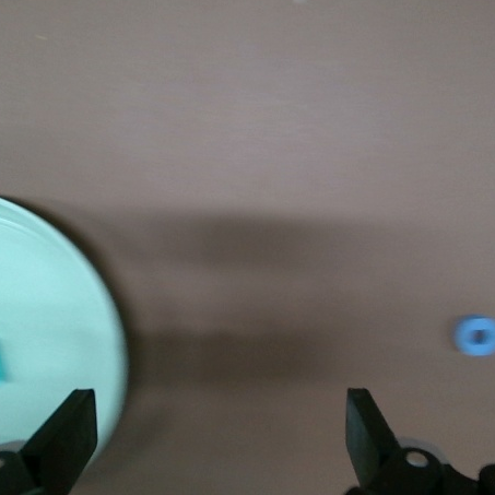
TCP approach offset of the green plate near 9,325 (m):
0.099
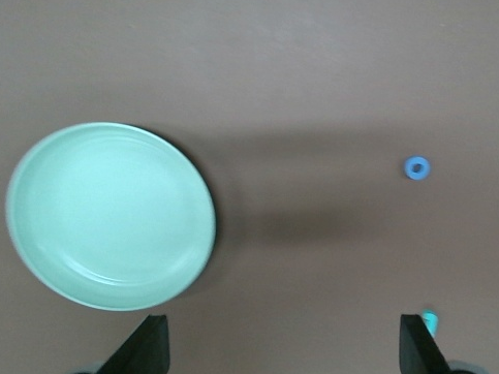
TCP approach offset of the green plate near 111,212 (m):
0.254
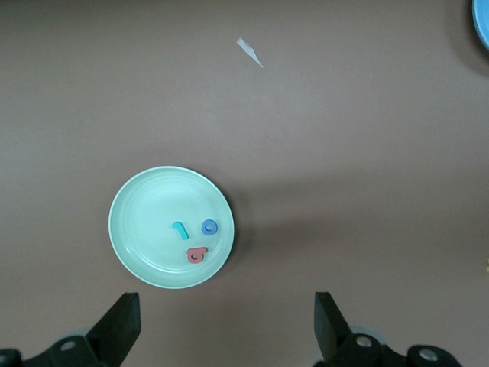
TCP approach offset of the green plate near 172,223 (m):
0.317
